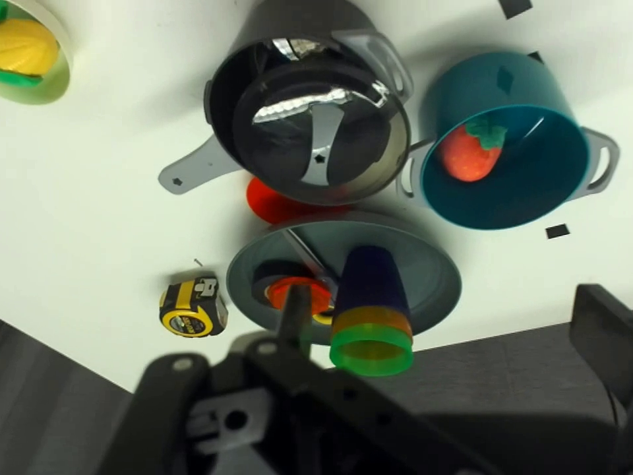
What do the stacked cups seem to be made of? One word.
Plastic
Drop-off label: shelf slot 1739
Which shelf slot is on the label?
Shelf slot 1739
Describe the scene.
A white surface holds toy-like cookware, including a dark pot with a see-through lid and a teal pot with a red toy fruit inside. Nearby are a grey oval container with stacked colourful cups and other items, a tape measure, and a pale green container with a yellow item. Dark gripper parts show along the lower edge.
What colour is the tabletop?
The tabletop is white.
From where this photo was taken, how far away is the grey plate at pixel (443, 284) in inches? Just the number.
20.2
